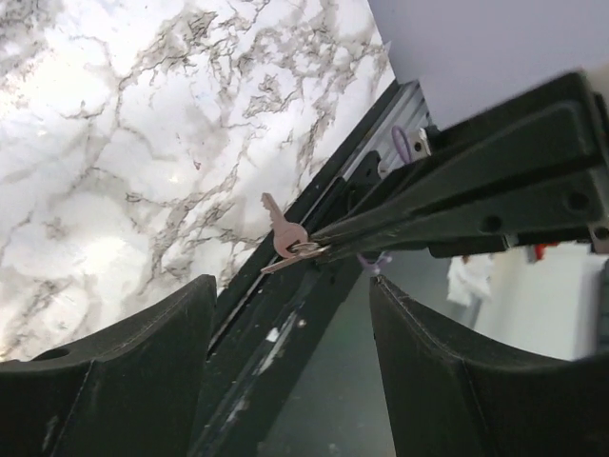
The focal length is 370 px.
what's the gap in depth from the small silver key at (284, 236) to point (491, 328)
A) 486.1 centimetres B) 226.2 centimetres
B)

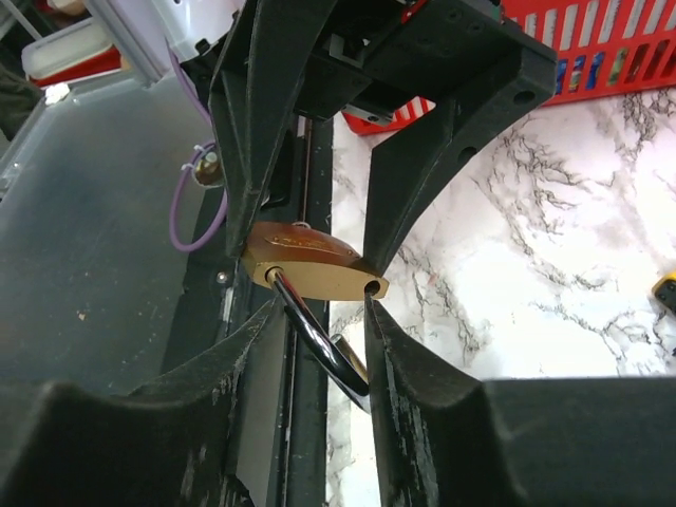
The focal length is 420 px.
what's the gap in depth from point (570, 211) to point (39, 33)
A) 170.6 centimetres B) 77.9 centimetres
A)

